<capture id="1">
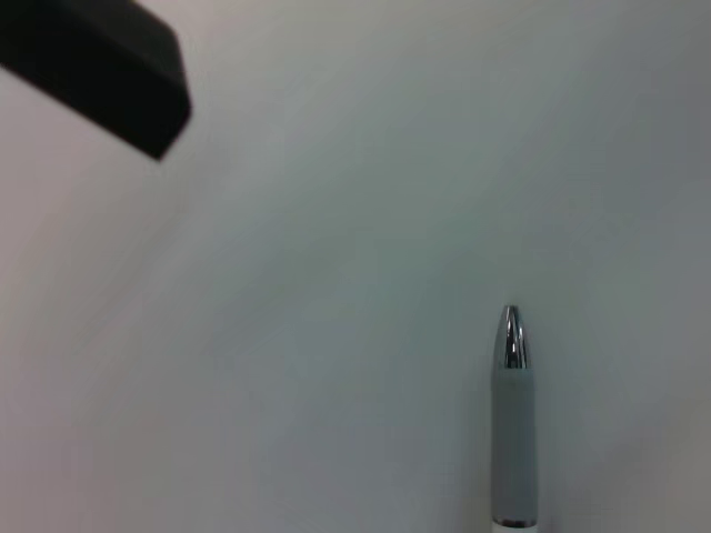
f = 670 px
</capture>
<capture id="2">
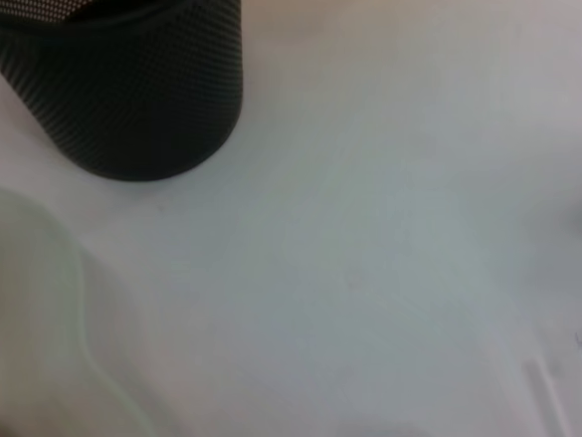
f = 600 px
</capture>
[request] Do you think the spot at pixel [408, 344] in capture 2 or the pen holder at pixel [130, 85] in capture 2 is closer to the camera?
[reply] pen holder at pixel [130, 85] in capture 2
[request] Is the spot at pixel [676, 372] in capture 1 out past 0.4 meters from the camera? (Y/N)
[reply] N.
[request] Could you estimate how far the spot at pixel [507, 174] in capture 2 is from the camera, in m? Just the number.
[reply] 0.241
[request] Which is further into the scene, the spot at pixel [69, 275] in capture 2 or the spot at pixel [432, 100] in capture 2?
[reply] spot at pixel [432, 100] in capture 2
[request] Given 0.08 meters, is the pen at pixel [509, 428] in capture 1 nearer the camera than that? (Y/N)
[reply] N.
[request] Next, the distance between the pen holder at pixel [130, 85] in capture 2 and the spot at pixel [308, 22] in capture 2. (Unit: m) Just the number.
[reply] 0.113
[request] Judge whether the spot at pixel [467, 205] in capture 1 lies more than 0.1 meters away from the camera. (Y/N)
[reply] Y.
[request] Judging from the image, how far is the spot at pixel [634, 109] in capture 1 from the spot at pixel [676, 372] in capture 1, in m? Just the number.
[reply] 0.072
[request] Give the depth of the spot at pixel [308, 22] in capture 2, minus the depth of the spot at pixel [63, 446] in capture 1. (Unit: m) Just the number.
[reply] 0.041
